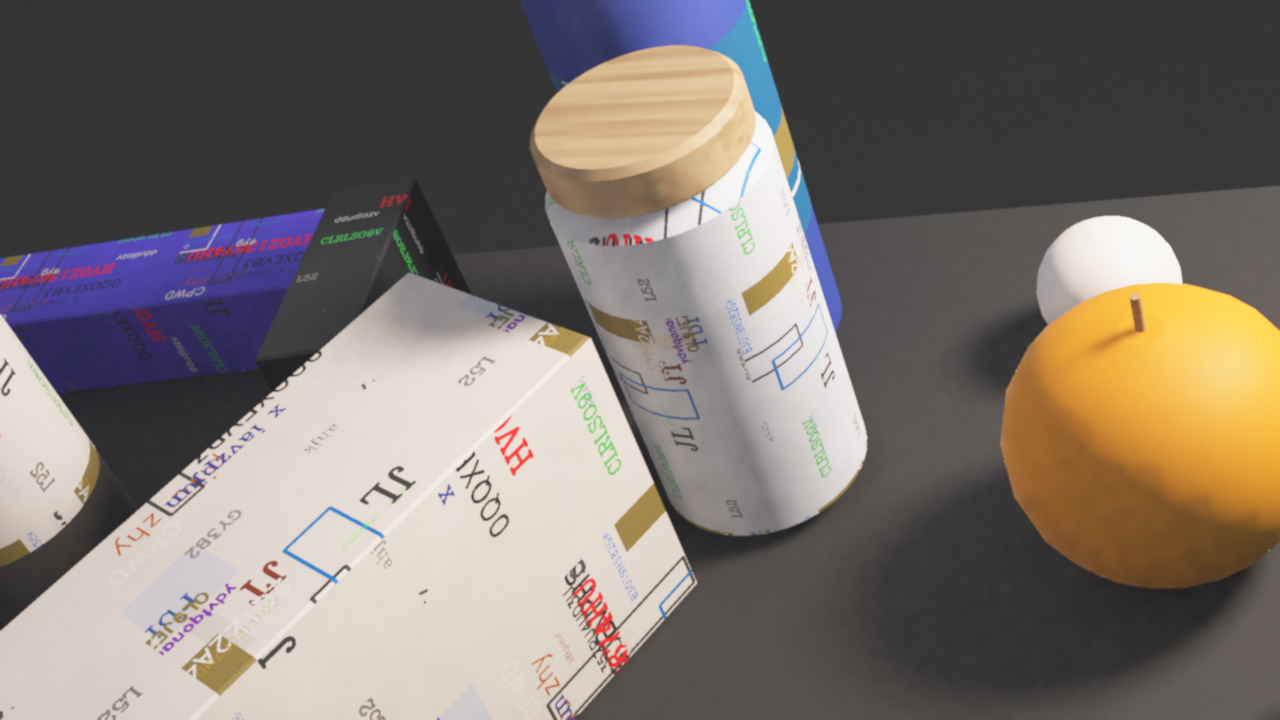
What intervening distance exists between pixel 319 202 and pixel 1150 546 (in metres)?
1.760

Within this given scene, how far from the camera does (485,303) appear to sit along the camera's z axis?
17.64 inches

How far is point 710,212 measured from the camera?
1.363ft

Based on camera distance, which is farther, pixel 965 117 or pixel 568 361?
pixel 965 117

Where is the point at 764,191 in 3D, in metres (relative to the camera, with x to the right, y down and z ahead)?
(0.031, -0.041, 0.424)

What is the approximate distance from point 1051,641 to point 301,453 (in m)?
0.191

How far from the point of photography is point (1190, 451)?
1.267 ft

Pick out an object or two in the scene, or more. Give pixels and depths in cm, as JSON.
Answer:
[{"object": "jar", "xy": [701, 287], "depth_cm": 42.5}]

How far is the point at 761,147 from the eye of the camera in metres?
0.428

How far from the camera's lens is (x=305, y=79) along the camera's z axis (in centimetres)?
232.7

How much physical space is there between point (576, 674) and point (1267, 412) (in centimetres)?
18.5

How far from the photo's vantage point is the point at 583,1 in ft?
1.490

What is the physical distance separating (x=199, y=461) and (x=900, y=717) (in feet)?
0.611

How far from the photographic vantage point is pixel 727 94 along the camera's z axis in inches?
16.39

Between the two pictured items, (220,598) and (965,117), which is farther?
(965,117)

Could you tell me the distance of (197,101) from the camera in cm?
237.9

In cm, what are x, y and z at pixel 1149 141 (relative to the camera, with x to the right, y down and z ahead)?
(49.0, -21.0, 166.3)

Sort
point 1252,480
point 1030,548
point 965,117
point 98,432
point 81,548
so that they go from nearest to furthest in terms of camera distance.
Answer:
point 1252,480, point 1030,548, point 81,548, point 98,432, point 965,117
